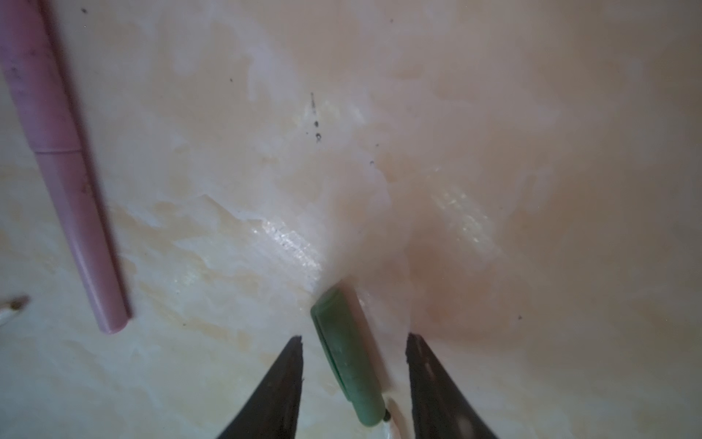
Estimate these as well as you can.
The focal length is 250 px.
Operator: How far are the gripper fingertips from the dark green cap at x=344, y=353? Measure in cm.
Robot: The dark green cap at x=344, y=353 is 0.7 cm away.
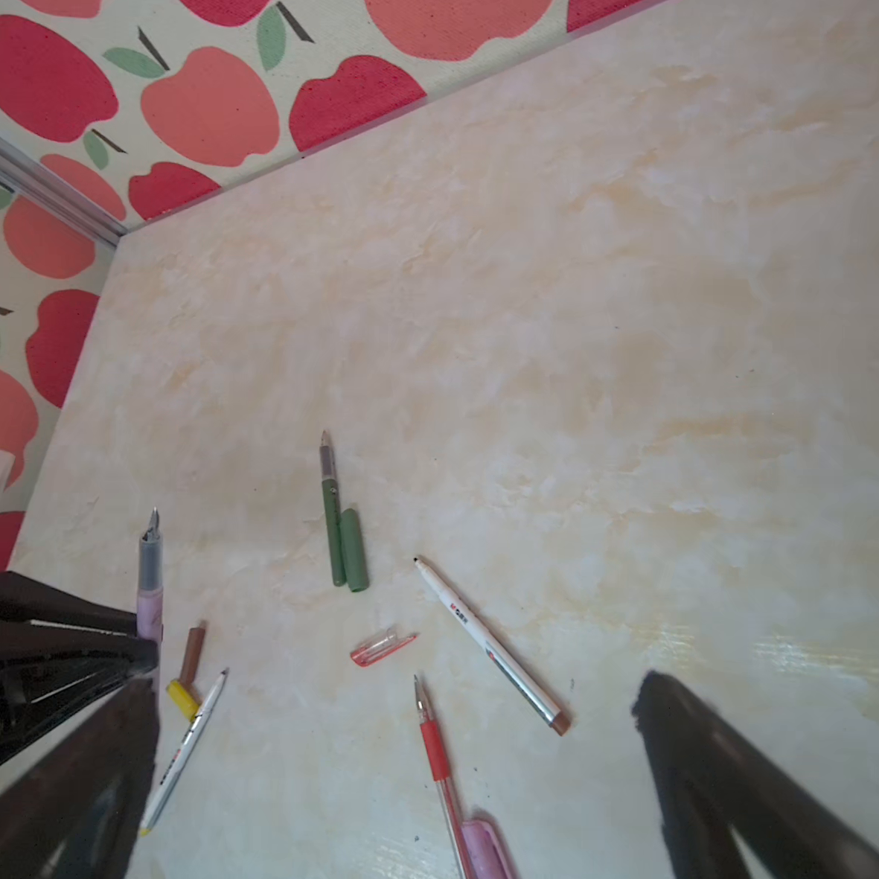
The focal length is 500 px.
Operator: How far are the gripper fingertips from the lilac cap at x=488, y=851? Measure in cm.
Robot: The lilac cap at x=488, y=851 is 25.1 cm away.
